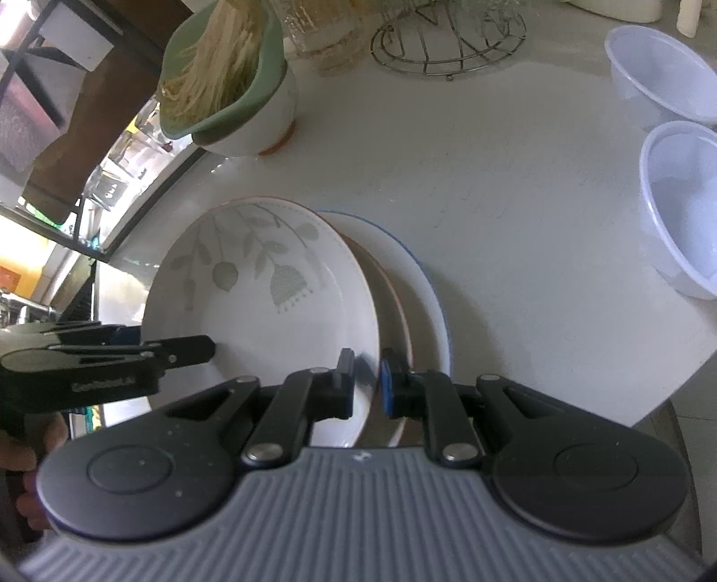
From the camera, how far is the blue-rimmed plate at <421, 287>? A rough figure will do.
Its depth is about 0.16 m.
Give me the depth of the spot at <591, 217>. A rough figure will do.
Its depth is about 0.18 m.
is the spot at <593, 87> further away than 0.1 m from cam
yep
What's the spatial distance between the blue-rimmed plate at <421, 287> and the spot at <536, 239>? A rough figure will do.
Best guess: 0.09 m.
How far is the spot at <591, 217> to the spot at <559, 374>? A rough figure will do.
I'd say 0.10 m.
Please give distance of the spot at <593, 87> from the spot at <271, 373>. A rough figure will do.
It's about 0.34 m.
